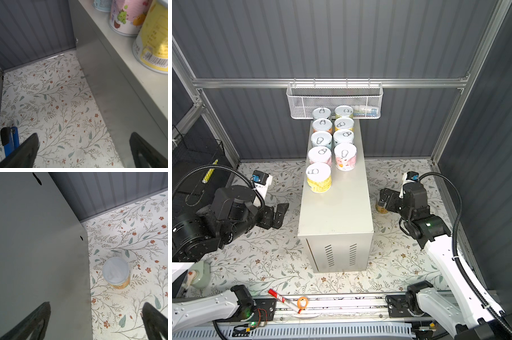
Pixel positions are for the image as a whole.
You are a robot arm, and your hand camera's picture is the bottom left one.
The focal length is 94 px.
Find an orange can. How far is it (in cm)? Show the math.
Pixel: (116, 272)
Opposite edges: (102, 272), (129, 272)
Span in pixels = 129 − 102 = 27 px
Real span ≈ 7.6 cm
Distance = focal length × real span / span in pixels = 94 × 7.6 / 27 = 26.5 cm
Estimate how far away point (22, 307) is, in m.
0.127
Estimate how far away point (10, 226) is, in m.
0.136
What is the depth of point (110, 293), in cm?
32.2
